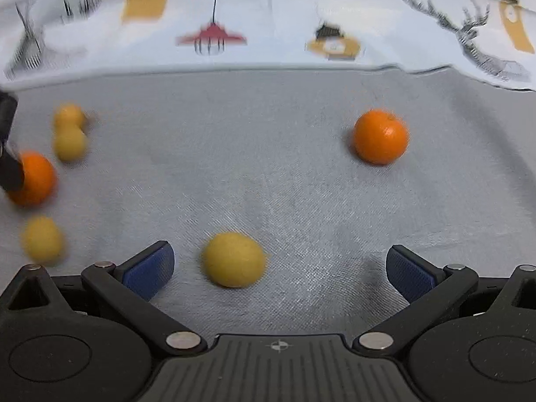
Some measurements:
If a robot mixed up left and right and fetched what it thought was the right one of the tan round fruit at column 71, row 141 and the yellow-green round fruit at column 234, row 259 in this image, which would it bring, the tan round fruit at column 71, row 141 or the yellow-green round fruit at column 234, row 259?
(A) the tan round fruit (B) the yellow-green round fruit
A
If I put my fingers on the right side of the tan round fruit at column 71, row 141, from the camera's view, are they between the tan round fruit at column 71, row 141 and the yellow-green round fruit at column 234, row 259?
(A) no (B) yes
B
